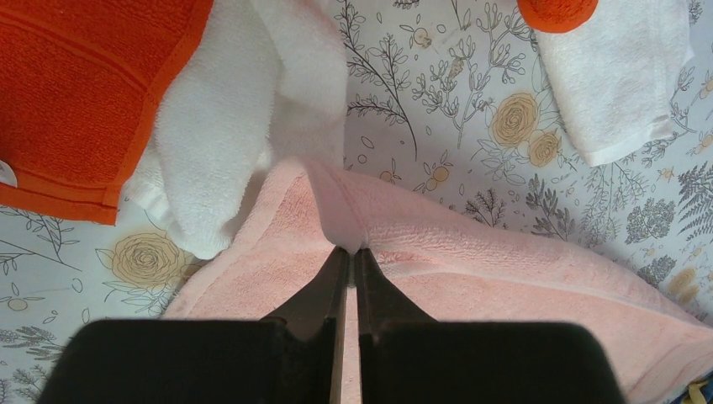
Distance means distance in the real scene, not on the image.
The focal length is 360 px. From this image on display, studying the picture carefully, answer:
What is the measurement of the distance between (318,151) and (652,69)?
0.235 m

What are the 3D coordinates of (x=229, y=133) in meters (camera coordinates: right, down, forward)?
(-0.059, -0.033, 0.166)

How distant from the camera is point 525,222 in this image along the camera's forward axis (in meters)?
0.310

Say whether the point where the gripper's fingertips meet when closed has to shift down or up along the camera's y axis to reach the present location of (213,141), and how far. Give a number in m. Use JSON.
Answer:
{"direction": "up", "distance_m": 0.049}

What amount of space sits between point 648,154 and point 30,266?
46.8cm

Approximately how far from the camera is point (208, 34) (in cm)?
14.1

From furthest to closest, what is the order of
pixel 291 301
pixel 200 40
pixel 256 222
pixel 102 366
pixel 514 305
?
pixel 514 305, pixel 256 222, pixel 200 40, pixel 291 301, pixel 102 366

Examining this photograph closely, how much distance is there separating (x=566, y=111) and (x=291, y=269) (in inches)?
8.72

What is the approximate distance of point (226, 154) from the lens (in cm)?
17.1

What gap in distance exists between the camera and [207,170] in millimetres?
173

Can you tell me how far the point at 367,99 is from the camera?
222 mm

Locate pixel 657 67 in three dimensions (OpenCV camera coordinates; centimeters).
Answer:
(20.5, -9.4, 24.4)

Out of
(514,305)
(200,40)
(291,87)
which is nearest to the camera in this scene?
(200,40)

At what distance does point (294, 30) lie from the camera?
0.150 metres

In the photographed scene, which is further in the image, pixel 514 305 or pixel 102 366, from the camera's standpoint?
pixel 514 305

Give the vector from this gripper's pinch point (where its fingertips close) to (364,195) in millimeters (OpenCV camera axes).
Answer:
(6, -24, 22)

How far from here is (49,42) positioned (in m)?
0.140

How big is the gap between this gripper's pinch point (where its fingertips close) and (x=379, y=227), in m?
0.023

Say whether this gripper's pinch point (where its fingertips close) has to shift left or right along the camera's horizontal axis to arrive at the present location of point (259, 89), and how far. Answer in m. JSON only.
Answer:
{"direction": "left", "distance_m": 0.042}

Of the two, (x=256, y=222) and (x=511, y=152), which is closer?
(x=256, y=222)

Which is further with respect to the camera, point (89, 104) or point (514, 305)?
point (514, 305)

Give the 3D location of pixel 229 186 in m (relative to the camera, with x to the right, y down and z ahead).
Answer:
(-0.064, -0.009, 0.180)

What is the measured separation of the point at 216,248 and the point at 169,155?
59 millimetres

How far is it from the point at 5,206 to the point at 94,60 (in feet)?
0.356

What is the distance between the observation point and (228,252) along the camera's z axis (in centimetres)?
21.2

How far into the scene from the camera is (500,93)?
247mm

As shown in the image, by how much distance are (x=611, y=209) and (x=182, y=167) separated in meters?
0.362
